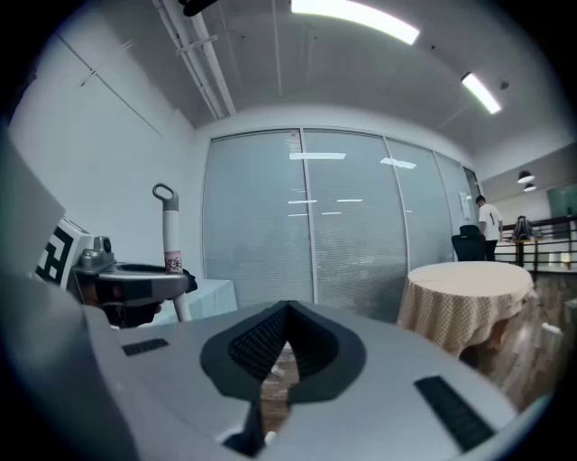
Are the camera and point [319, 118] separated by more than 0.67 metres? (yes/no)
yes

Compute the depth of point [207, 237] in camera coordinates. In m, please.
1.26

Point [363, 211] — depth in m?
1.27

Estimate how far point [328, 148] lies from point [343, 306] in the physical scene. In m, please.
1.67

how far away is point [328, 148] from the camera in this shot
In m, please.
1.31

Point [319, 118] to point [352, 161], how far in m?
0.70

How far off is point [343, 306] from whoever took this picture in m?
1.21

